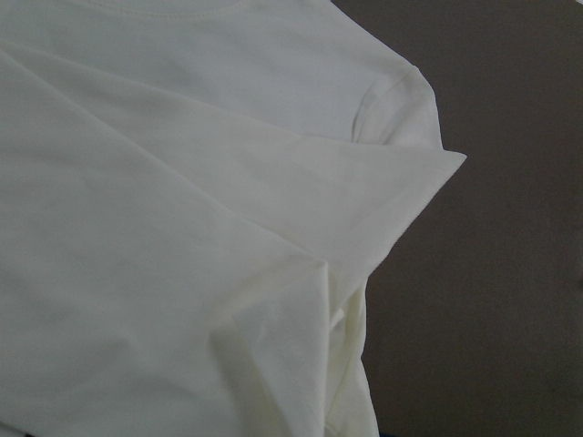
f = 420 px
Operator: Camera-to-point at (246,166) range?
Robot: Approx. 23.1 centimeters
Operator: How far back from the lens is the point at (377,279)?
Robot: Approx. 23.8 centimeters
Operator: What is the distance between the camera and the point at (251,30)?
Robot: Approx. 26.2 centimeters
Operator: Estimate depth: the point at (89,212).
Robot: Approx. 19.7 centimeters
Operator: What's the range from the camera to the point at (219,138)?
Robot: Approx. 23.1 centimeters
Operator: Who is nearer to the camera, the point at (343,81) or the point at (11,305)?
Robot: The point at (11,305)
